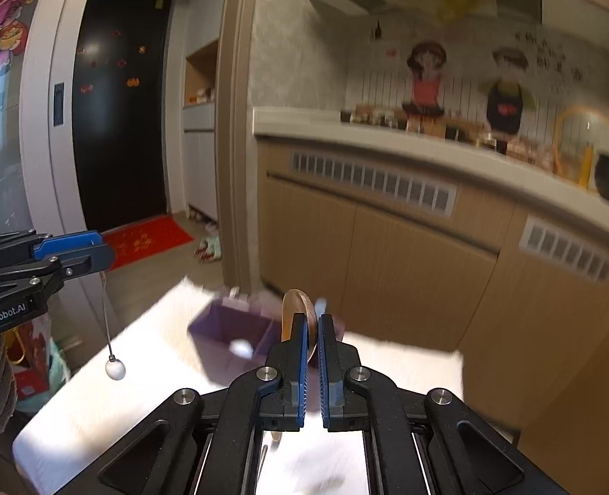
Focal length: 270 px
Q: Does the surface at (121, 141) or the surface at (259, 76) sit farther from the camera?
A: surface at (121, 141)
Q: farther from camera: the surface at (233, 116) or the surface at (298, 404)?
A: surface at (233, 116)
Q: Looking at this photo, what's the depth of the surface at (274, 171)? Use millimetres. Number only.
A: 1023
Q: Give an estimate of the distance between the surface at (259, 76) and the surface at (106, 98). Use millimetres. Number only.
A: 1627
